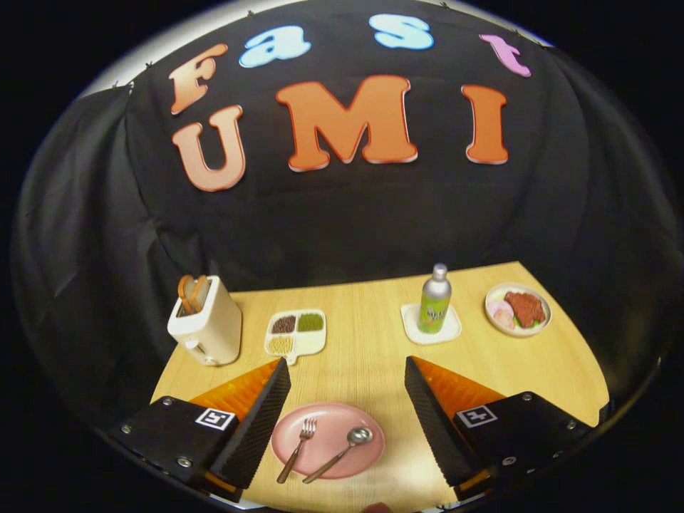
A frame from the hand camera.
The wooden table @ (370, 342) appears at a camera distance of five hundred three millimetres.
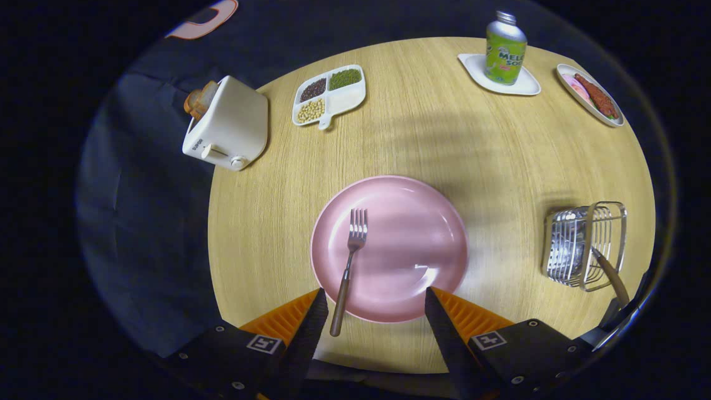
The round pink plate @ (407, 245) appears at a camera distance of two hundred fifty-six millimetres.
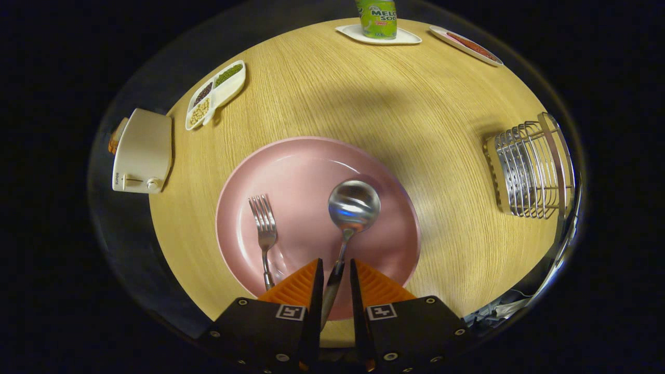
The metal fork @ (264, 234) appears at a camera distance of one hundred seventy-six millimetres.
